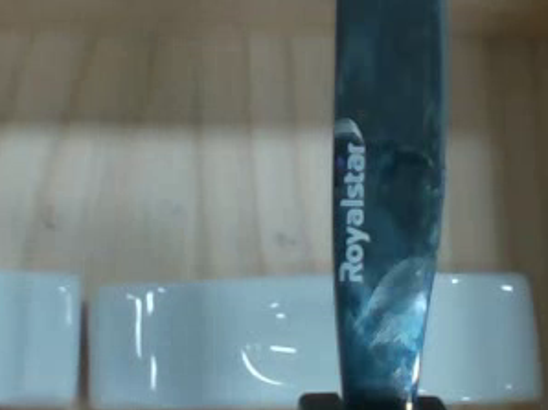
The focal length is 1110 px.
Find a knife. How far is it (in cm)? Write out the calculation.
Location: (390, 8)
Opposite edges: (335, 134), (444, 134)
Span in the image = 444 - 335 = 109 px
Real span ≈ 1.6 cm
Distance = focal length · real span / span in the image = 1110 · 1.6 / 109 = 16.3 cm
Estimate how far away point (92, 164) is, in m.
0.298
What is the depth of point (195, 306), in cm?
28.0
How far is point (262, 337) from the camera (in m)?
0.279
